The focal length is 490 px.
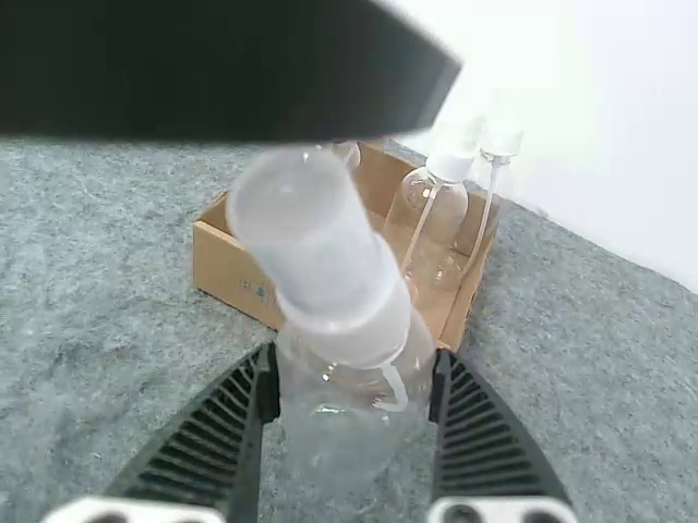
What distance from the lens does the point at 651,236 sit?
1.403ft

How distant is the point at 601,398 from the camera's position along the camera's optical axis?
0.318 meters

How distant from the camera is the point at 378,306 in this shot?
0.324 feet

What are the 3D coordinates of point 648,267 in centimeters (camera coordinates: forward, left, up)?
(43.9, -25.7, -0.5)

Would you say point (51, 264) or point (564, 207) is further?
point (564, 207)

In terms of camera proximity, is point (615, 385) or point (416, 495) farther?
point (615, 385)

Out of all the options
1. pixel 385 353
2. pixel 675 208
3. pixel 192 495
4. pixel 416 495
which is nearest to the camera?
pixel 192 495

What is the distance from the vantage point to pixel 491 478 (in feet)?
0.278

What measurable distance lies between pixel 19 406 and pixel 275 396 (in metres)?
0.174

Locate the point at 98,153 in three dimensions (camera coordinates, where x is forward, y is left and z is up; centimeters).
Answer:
(36.5, 19.3, 8.1)

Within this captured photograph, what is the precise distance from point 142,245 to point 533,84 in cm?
33.3

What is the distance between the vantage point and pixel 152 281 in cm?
29.5

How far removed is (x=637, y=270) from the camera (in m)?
0.430

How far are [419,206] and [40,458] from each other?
0.726ft

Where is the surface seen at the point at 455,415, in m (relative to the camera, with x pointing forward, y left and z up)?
(0.102, -0.020, -0.032)

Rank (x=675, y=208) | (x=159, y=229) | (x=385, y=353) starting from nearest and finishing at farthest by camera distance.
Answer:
(x=385, y=353) < (x=159, y=229) < (x=675, y=208)

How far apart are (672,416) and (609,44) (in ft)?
0.893

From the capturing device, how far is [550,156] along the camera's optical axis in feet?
1.436

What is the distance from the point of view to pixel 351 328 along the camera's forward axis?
0.100m

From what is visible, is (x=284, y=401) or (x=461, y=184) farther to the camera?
(x=461, y=184)

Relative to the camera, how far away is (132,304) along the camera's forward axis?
28.1 centimetres

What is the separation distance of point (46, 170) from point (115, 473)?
0.225 m

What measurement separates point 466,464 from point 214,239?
0.208 m
